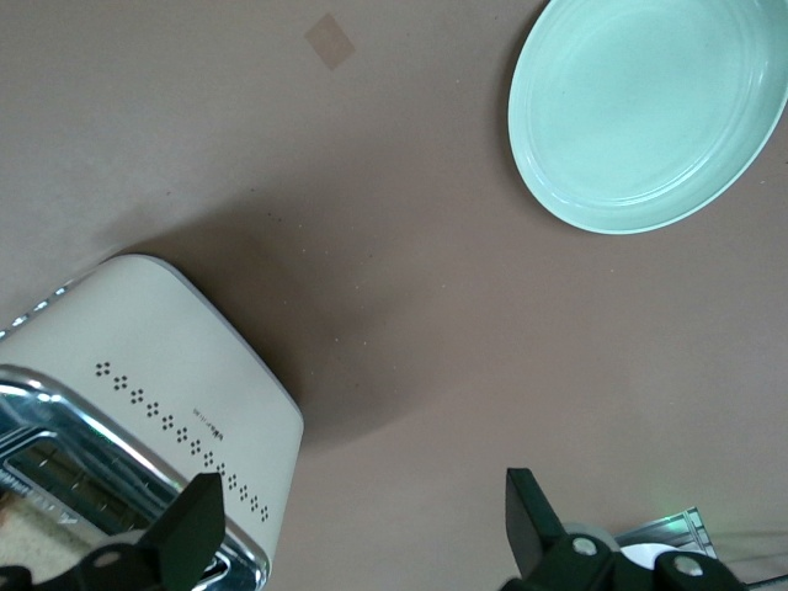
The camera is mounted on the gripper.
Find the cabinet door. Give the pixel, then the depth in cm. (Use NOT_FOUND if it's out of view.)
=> NOT_FOUND
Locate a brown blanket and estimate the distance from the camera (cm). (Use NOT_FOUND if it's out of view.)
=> NOT_FOUND
